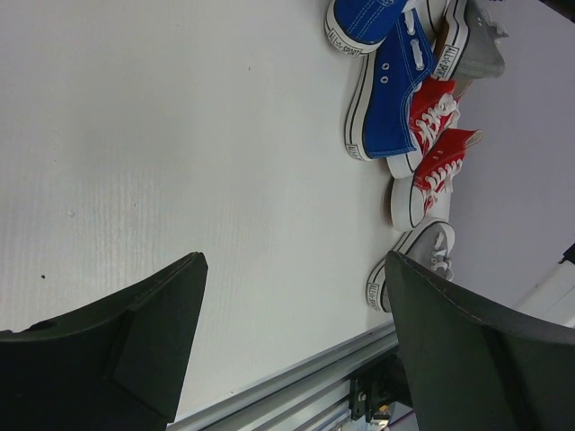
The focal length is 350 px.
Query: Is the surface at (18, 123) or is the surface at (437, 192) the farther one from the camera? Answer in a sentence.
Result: Between the surface at (18, 123) and the surface at (437, 192), the one lying at greater depth is the surface at (437, 192).
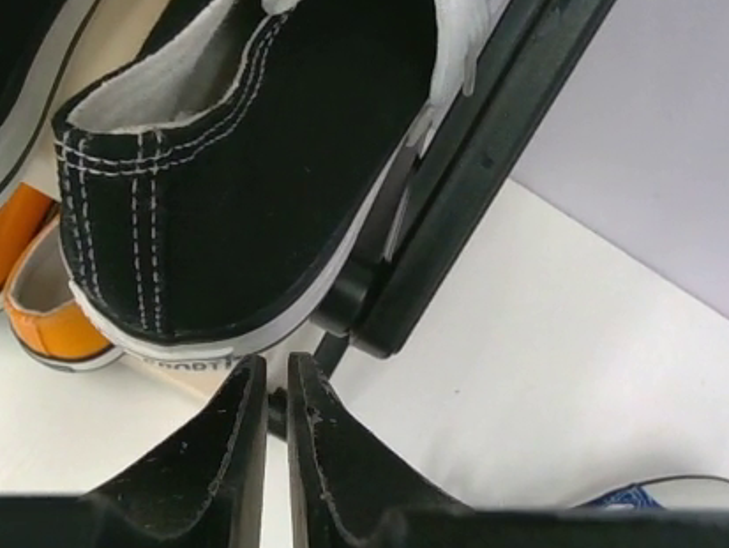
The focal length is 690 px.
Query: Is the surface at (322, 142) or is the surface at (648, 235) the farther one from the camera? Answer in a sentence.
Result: Between the surface at (322, 142) and the surface at (648, 235), the one lying at greater depth is the surface at (648, 235).
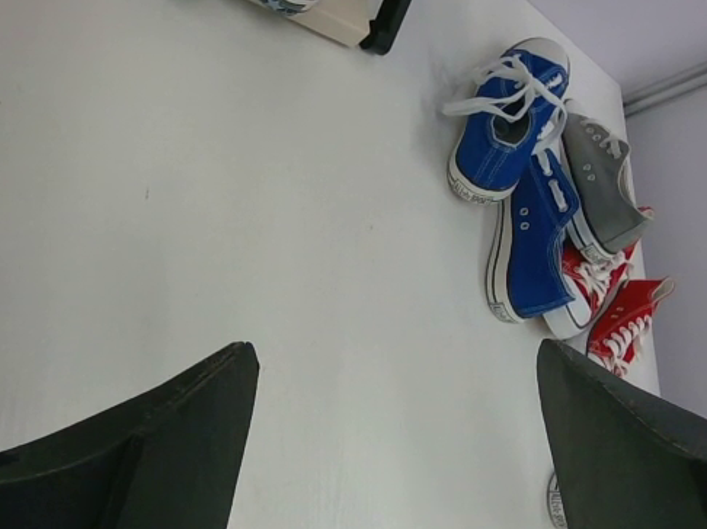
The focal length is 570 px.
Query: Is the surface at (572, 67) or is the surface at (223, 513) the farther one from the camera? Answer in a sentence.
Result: Between the surface at (572, 67) and the surface at (223, 513), the one lying at greater depth is the surface at (572, 67).
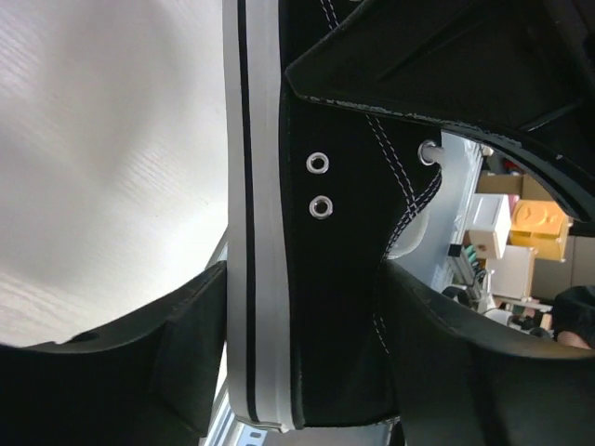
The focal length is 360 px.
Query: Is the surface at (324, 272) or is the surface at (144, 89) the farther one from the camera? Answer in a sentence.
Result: Between the surface at (324, 272) and the surface at (144, 89), the one lying at greater depth is the surface at (144, 89).
